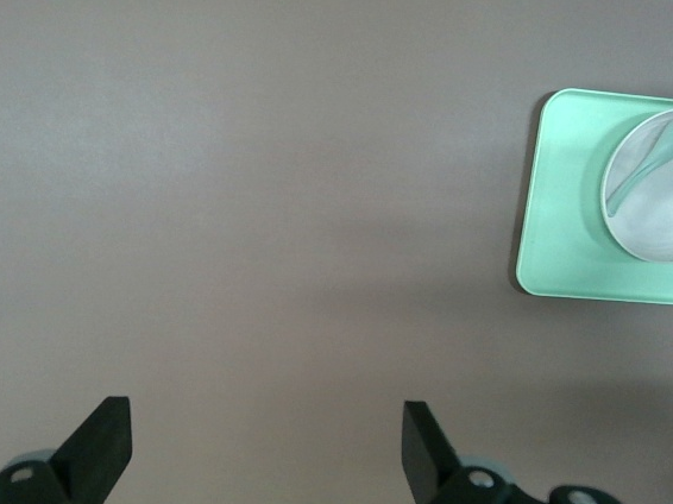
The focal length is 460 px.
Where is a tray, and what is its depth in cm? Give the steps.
Position in the image: (571, 258)
Edge pixels: (593, 299), (607, 92)
Span in pixels = √((607 - 593)² + (299 - 92)²) = 207 px
Actual span ≈ 27.0 cm
Distance from the camera = focal length × actual span / span in pixels = 460 × 27.0 / 207 = 60.0 cm
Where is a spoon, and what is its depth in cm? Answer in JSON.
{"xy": [618, 196], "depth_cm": 59.2}
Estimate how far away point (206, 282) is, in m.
0.585
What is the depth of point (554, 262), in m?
0.611
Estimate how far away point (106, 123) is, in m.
0.548
